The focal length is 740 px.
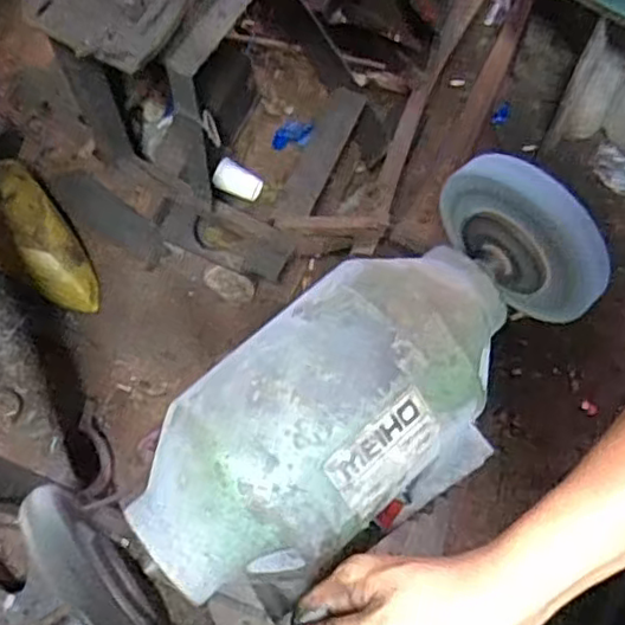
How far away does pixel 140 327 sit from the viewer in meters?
1.598

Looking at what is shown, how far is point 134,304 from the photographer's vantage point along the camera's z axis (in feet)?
5.340

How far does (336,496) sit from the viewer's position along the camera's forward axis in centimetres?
40.9

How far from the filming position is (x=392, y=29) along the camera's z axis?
1.915 metres

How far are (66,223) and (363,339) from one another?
4.620ft

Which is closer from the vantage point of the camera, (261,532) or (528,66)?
(261,532)

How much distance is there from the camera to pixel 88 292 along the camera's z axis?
1590 millimetres

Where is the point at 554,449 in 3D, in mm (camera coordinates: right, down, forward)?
(475, 266, 1489)

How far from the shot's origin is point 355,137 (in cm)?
165.7

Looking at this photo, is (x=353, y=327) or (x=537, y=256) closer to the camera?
(x=353, y=327)

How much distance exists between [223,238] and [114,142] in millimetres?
304

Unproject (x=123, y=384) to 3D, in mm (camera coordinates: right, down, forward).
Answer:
(-386, 144, 1520)

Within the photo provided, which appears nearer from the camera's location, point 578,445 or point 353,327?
point 353,327

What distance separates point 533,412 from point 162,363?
2.493 feet

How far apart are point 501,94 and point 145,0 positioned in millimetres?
1090

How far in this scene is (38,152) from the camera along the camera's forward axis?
1.858 m

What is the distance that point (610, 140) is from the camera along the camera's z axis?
1650 millimetres

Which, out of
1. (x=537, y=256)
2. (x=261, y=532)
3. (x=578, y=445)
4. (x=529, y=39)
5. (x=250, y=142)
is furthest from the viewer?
(x=250, y=142)

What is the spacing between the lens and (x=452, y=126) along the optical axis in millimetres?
1838

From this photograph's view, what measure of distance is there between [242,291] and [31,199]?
51.5cm

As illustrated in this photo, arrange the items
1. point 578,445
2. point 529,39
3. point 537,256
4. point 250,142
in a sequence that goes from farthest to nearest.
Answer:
point 250,142 > point 529,39 > point 578,445 > point 537,256

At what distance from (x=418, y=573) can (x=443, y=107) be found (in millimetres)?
1580

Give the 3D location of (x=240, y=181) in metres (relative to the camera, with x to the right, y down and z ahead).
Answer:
(-0.165, -0.301, 1.675)
